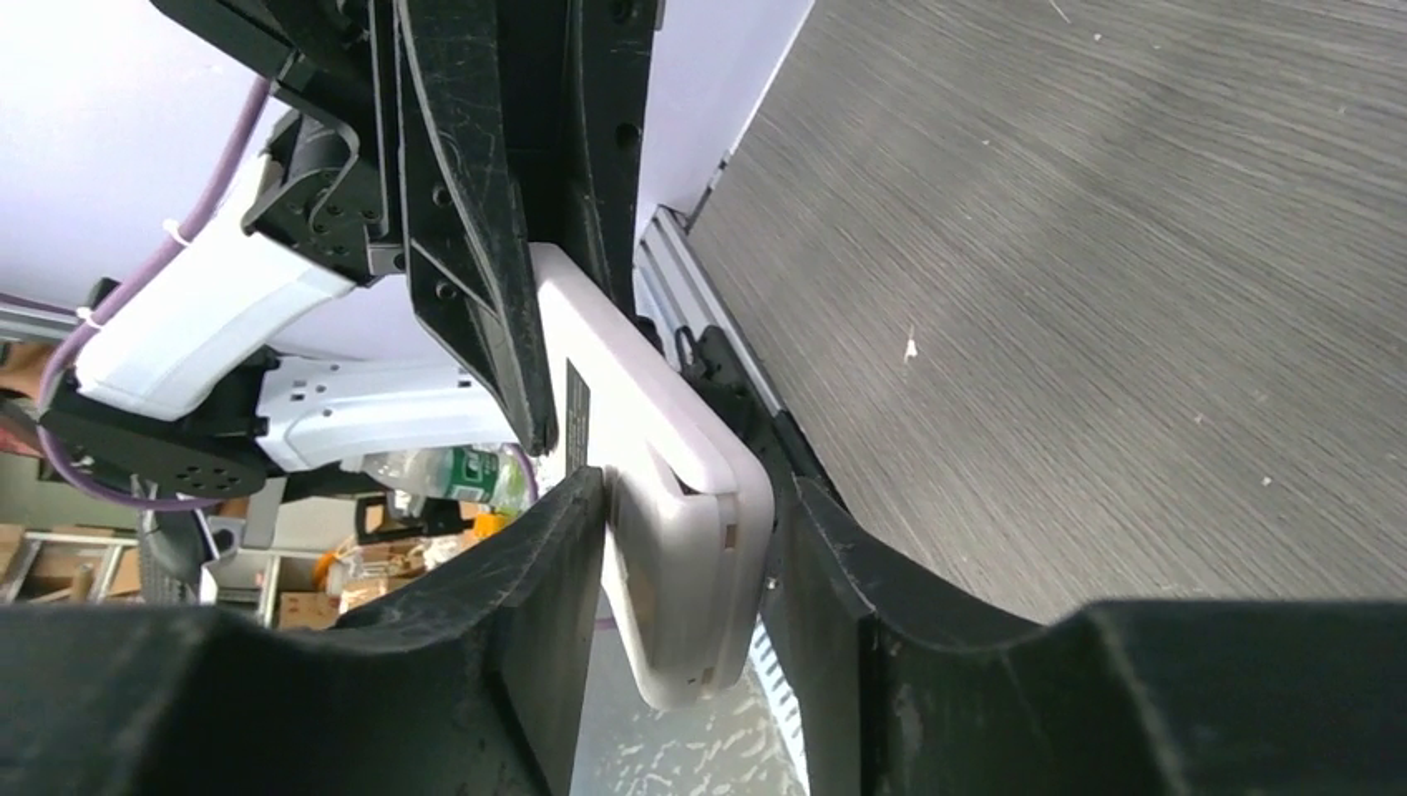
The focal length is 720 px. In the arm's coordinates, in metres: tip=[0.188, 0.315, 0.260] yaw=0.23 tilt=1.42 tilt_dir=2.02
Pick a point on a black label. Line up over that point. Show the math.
Black label: at (578, 393)
Spot straight below the gripper: (1223, 592)
Error right in the picture ~ -0.012 m
Error up in the picture ~ 0.018 m
Picture right, in the arm's axes = (cos(yaw), sin(yaw)) = (cos(0.23), sin(0.23)) = (0.974, 0.228)
Picture up, in the arm's axes = (-sin(yaw), cos(yaw)) = (-0.228, 0.974)
Move = error right * picture right + error up * picture up = -0.012 * (0.974, 0.228) + 0.018 * (-0.228, 0.974) = (-0.016, 0.015) m
New position = tip + move = (0.188, 0.315) + (-0.016, 0.015) = (0.172, 0.330) m
Length of the move = sqrt((-0.016)**2 + 0.015**2) = 0.022 m
Lined up already (within 0.02 m)? 0.022 >= 0.02, so no
